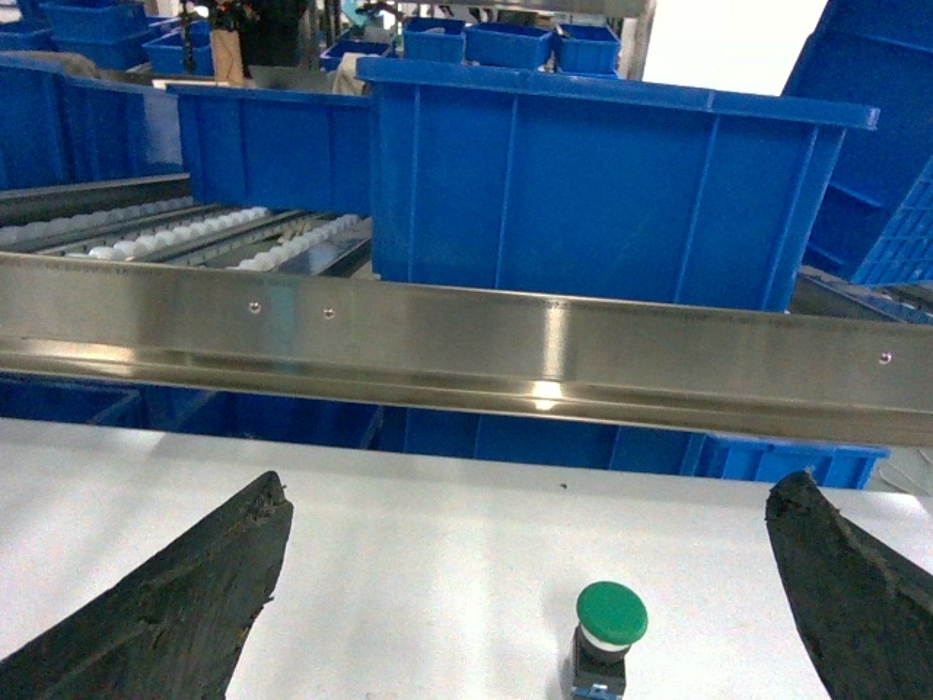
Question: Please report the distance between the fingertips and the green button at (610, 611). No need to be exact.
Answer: 0.24 m.

